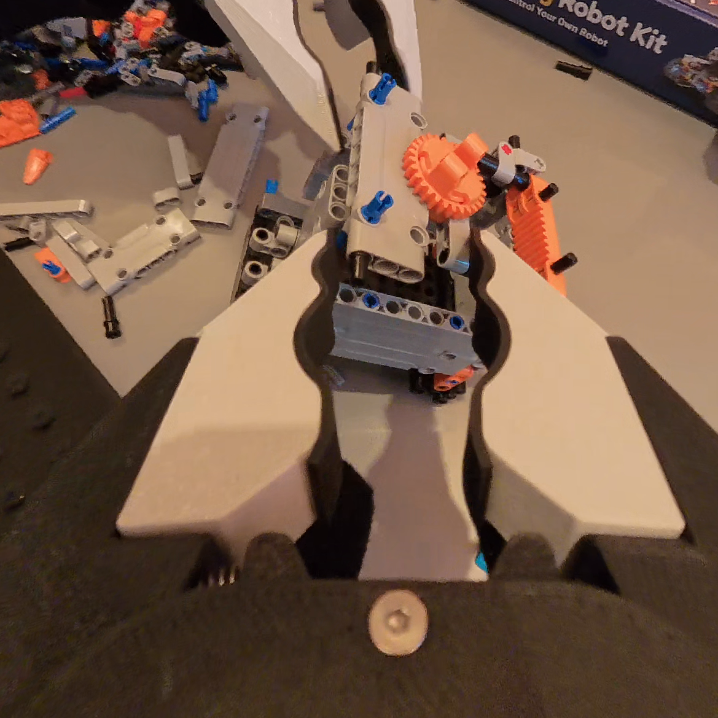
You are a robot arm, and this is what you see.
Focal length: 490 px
The Euclidean distance from the surface at (695, 34) to the surface at (335, 90) measures 22.0 cm.
From the lens, the brick model at (408, 260) is about 13.2 cm away.
In this photo, of the surface at (222, 74) and the surface at (695, 34), the more distant one is the surface at (222, 74).
Between the surface at (175, 366) and the surface at (335, 90), the one more in the foreground is the surface at (175, 366).
The distance from the camera to the surface at (45, 135) is 31.5 cm.
